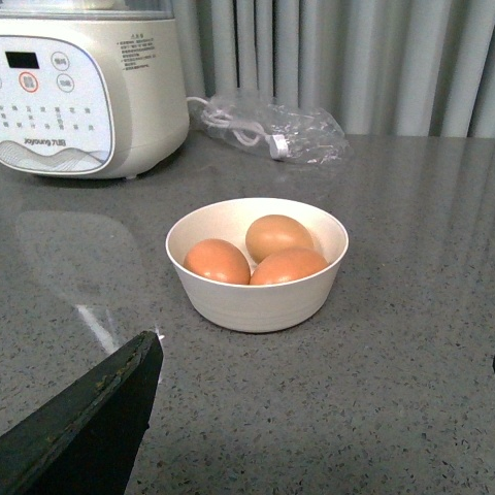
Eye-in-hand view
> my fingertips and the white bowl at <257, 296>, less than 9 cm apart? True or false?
false
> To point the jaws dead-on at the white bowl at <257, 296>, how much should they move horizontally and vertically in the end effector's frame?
left: 2.5 cm and down: 6.3 cm
